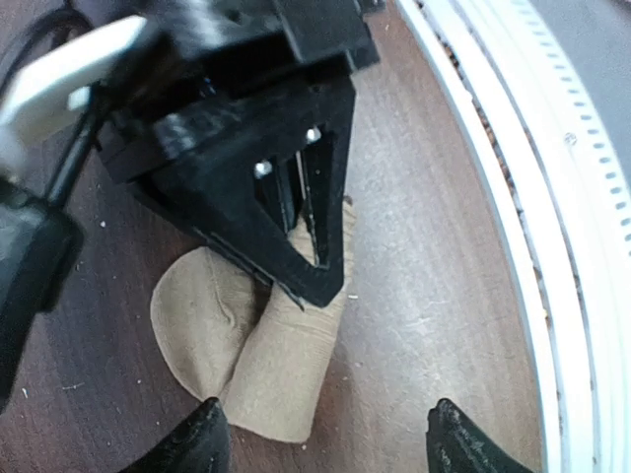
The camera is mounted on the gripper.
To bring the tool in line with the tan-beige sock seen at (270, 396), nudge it left.
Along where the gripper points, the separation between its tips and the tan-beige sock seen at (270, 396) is 1.7 cm.
